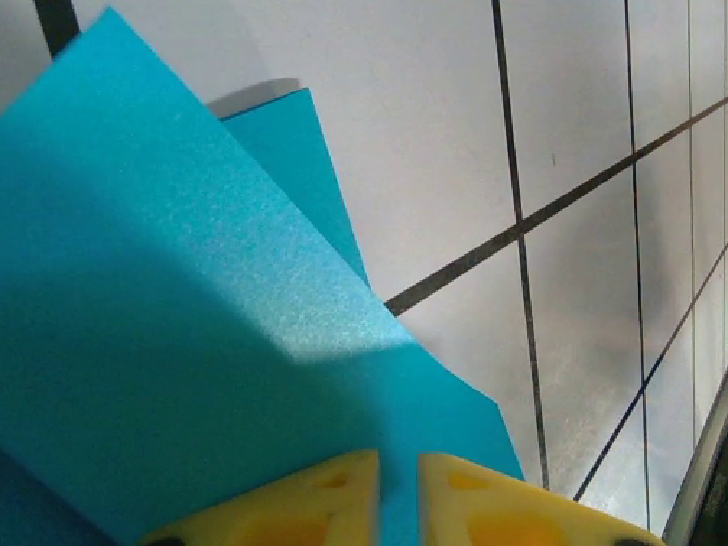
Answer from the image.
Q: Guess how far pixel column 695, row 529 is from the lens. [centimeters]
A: ~35.2 centimeters
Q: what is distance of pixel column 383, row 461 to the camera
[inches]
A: ~3.6 inches
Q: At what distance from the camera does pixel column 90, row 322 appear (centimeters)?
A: ~6.1 centimeters
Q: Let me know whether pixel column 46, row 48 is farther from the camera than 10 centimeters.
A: no
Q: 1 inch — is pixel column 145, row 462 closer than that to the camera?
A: no
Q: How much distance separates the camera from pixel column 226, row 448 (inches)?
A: ~2.8 inches
